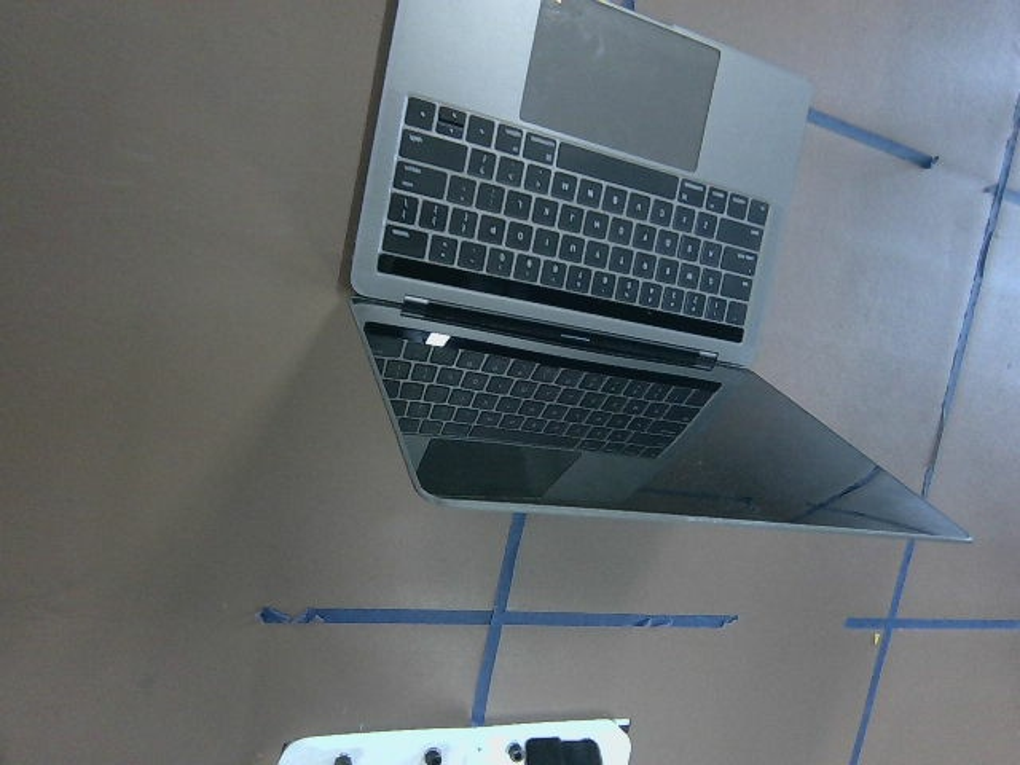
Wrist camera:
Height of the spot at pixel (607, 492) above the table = 0.195 m
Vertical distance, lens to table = 0.444 m
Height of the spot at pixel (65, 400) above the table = 0.000 m
